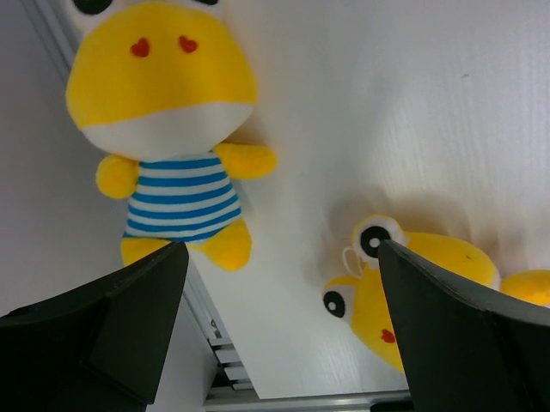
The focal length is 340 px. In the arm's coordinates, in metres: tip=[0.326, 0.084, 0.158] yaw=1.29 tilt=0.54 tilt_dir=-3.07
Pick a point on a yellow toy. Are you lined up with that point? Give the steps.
Yellow toy: pixel (161, 87)
Spot straight below the gripper: (318, 169)
Gap right in the image ≈ -0.080 m
Gap up in the image ≈ 0.067 m
Image right, in the arm's axes = (cos(yaw), sin(yaw)) = (cos(1.29), sin(1.29)) = (0.277, 0.961)
Image up, in the arm's axes = (-sin(yaw), cos(yaw)) = (-0.961, 0.277)
Move = gap right · image right + gap up · image up = -0.080 · (0.277, 0.961) + 0.067 · (-0.961, 0.277) = (-0.087, -0.058) m
Goal = tip + move = (0.326, 0.084) + (-0.087, -0.058) = (0.239, 0.026) m
Length of the move = √((-0.087)² + (-0.058)²) = 0.105 m
Lined up (within 0.02 m)? 0.105 ≥ 0.02, so no
